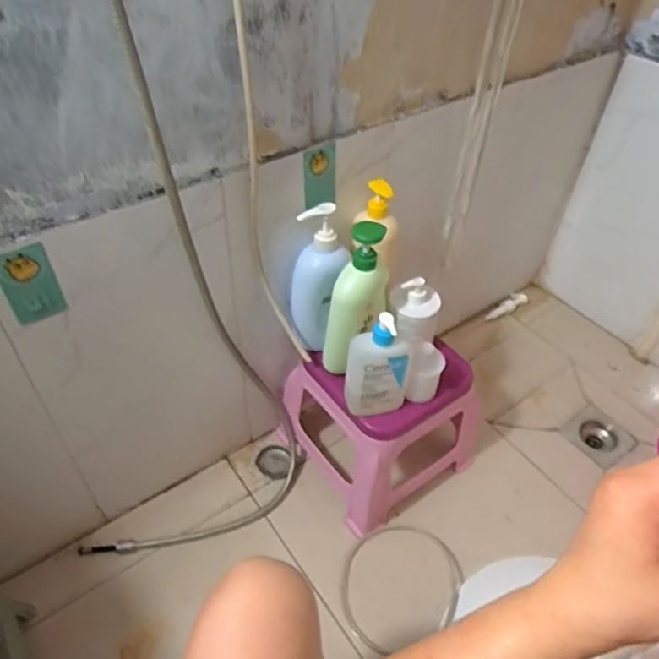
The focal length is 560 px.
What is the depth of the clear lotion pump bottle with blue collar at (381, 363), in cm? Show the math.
Edge pixels: (385, 310), (370, 415)
True size ≈ 16.2 cm
Size in the image = √((385 − 370)² + (415 − 310)²) = 106 px
Distance from the camera = focal length × true size / size in the image = 560 × 16.2 / 106 = 85.6 cm
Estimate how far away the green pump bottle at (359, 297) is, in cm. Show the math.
Edge pixels: (369, 221), (343, 374)
True size ≈ 24.0 cm
Size in the image = √((369 − 343)² + (374 − 221)²) = 155 px
Distance from the camera = focal length × true size / size in the image = 560 × 24.0 / 155 = 86.7 cm
